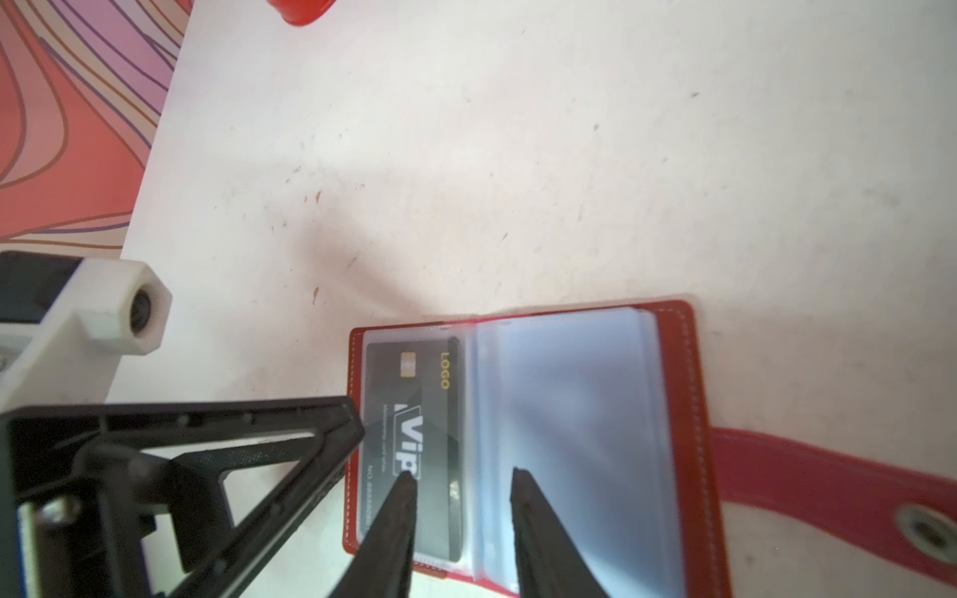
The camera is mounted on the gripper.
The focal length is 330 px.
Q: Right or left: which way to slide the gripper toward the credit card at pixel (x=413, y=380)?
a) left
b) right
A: a
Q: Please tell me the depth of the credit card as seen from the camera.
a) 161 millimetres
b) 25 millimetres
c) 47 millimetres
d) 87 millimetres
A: a
